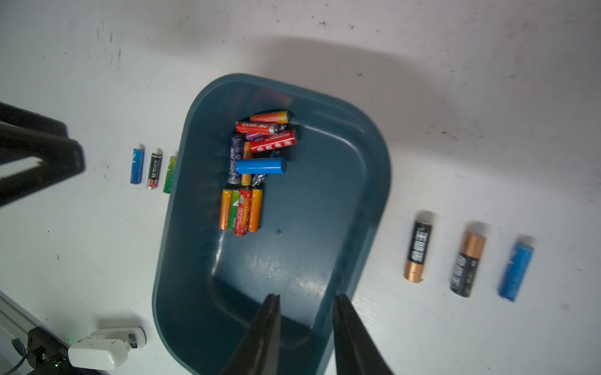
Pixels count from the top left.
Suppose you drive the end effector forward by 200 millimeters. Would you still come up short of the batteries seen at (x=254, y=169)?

no

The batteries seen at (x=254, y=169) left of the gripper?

yes

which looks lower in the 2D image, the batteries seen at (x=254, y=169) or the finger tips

the finger tips

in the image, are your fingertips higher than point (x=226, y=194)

no

